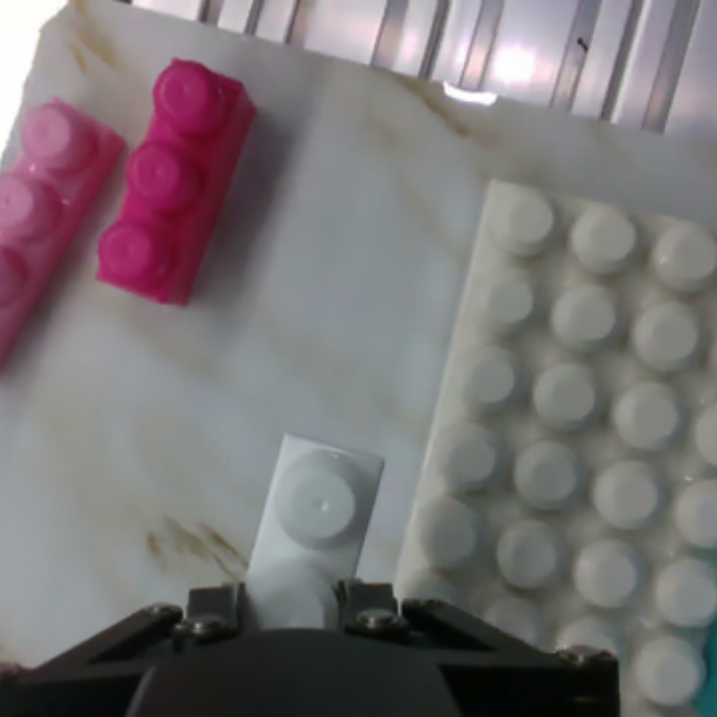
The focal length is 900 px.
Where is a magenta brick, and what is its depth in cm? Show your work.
Pixel: (178, 180)
Edge pixels: (137, 293), (214, 73)
Span in the image = sqrt((214 - 137)**2 + (293 - 73)**2) = 233 px
Actual span ~ 8.9 cm
Depth = focal length * actual span / span in the image = 900 * 8.9 / 233 = 34.4 cm
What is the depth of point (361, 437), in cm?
39.5
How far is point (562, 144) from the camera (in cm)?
38.5
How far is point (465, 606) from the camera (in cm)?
35.7
